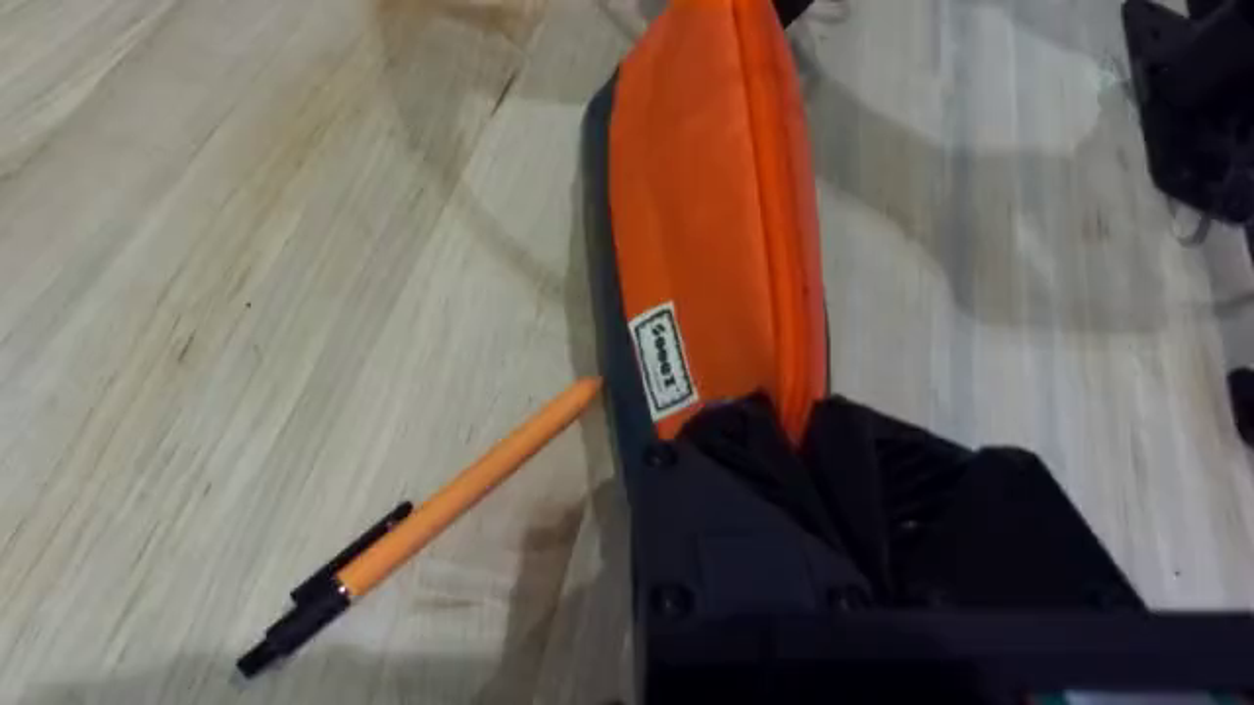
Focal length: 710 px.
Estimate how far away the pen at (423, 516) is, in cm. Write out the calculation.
Actual size ~ 14.3 cm
Endpoints: (238, 665), (595, 378)
Size in the image = sqrt((595 - 238)**2 + (665 - 378)**2) = 458 px
Distance = focal length * actual size / size in the image = 710 * 14.3 / 458 = 22.2 cm
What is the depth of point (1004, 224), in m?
0.389
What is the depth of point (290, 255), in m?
0.265
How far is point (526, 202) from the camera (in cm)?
30.5
